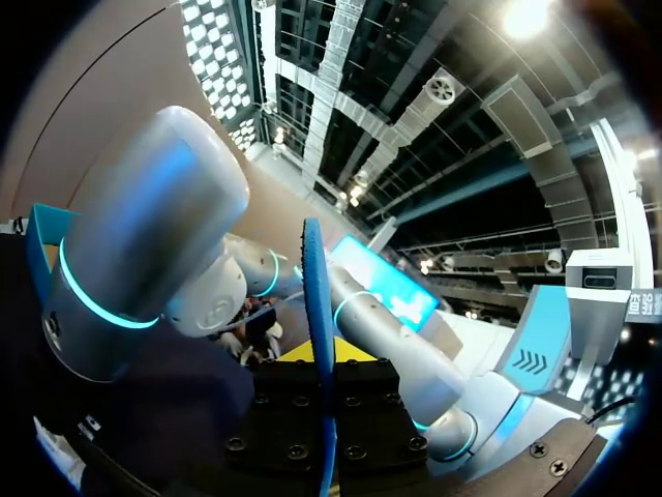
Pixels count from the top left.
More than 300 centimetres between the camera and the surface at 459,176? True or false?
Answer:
true
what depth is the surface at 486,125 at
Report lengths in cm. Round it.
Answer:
365 centimetres
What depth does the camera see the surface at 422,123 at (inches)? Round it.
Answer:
167 inches
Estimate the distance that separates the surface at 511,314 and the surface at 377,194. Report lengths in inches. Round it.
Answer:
306 inches
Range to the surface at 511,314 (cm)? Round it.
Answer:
640 centimetres
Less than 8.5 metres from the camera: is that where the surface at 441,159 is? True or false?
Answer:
true
